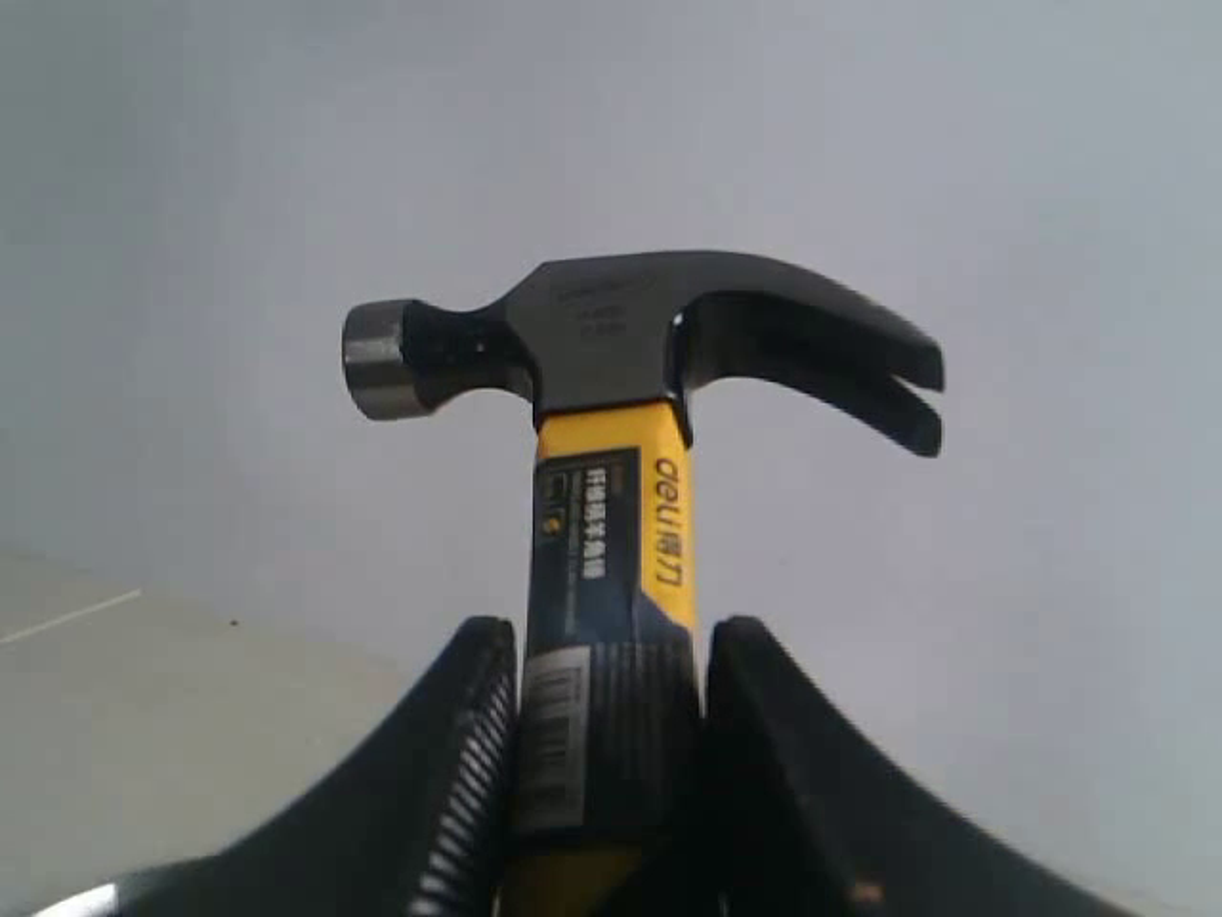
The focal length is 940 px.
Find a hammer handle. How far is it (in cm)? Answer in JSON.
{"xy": [608, 730], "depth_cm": 9.1}
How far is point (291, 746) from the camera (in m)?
0.60
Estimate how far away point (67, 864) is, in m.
0.49
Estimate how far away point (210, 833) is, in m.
0.52
